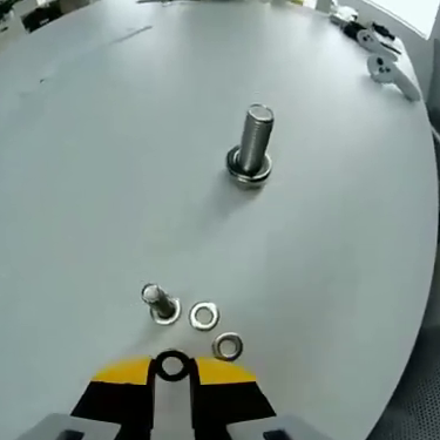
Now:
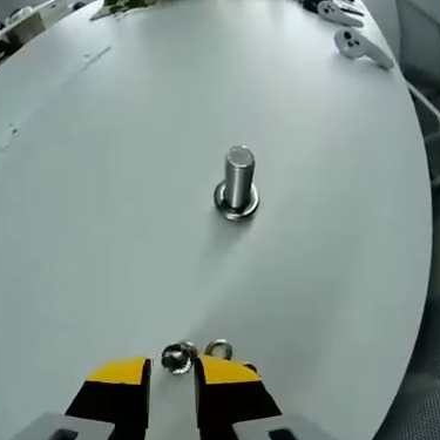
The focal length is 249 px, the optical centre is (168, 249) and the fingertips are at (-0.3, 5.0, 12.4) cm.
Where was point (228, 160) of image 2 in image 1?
[248, 113]
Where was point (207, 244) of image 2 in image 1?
[211, 205]
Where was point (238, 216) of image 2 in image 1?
[249, 179]
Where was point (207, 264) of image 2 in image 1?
[207, 226]
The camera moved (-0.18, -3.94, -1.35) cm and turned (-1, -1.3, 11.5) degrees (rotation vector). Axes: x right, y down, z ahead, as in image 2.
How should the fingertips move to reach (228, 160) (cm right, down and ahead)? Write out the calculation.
In image 1: (248, 113)
Lens distortion: too large to triangulate
Estimated depth ≈ 14.1 cm
Right of the camera ≈ 3.6 cm
Down from the camera ≈ -5.4 cm
Offset = (right, down, depth) − fingertips = (3.6, -5.4, 14.1) − (-0.3, 5.0, 12.4) = (3.9, -10.4, 1.7) cm
Would closing now pinch that exact spot? no
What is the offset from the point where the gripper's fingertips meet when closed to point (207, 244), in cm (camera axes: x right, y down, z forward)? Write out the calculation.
In image 1: (211, 205)
Lens distortion: small
With the camera's turn undone = (211, 205) rotated by (1, 1.3, -11.5) degrees = (207, 192)
Shift in y = 192 − 244 = -52 px
Pixels from centre = 192 − 249 = -57 px
Depth = (focal length × move down − pixels from centre × move ahead) ÷ shift = (249 × (-3.94) − (-57) × (-1.35)) ÷ (-52) = (-981.06 − 76.95) ÷ (-52) = -1058.01 ÷ (-52) = 20.3 cm
Right of the camera = (x − centre x) × depth ÷ focal length = (207 − 168) × 20.3 ÷ 249 = 3.2 cm
Down from the camera = (y − centre y) × depth ÷ focal length = (244 − 249) × 20.3 ÷ 249 = -0.4 cm
Offset = (right, down, depth) − fingertips = (3.2, -0.4, 20.3) − (-0.3, 5.0, 12.4) = (3.5, -5.4, 7.9) cm
Would closing now pinch that exact spot? no
